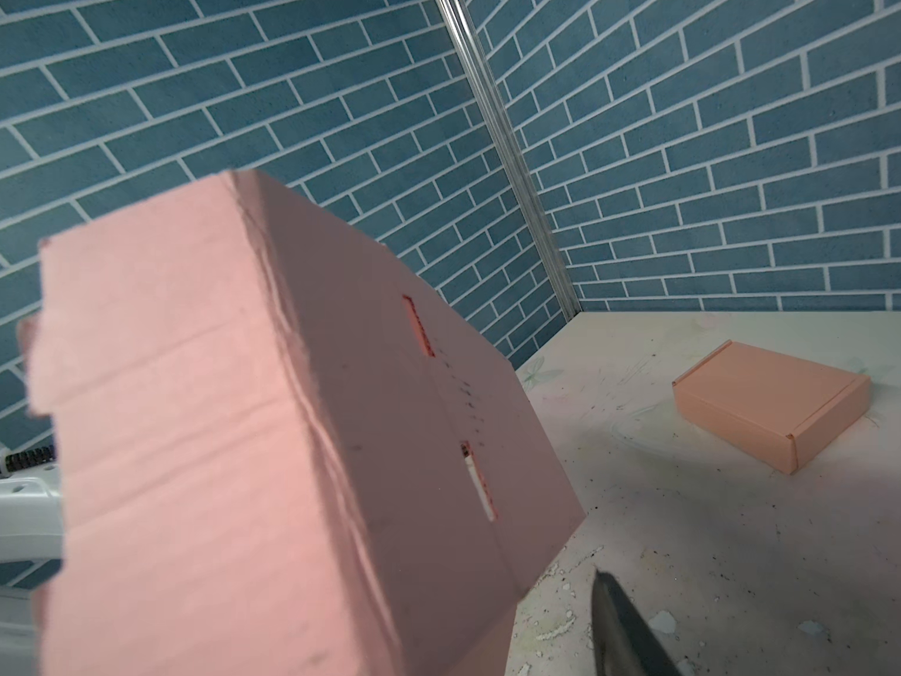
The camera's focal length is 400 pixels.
How much up-down offset separates the paper box at (x=272, y=438) from the TCP's approach line in the tool frame? Answer in a sentence. I'd say 5.0 centimeters up.
Is the paper box at (x=272, y=438) found on the right side of the jaws from the camera's view? Answer yes or no. no
Work out how far the paper box at (x=272, y=438) is from the camera's viewpoint. Answer in a sentence. The camera is 6.2 centimeters from the paper box at (x=272, y=438).
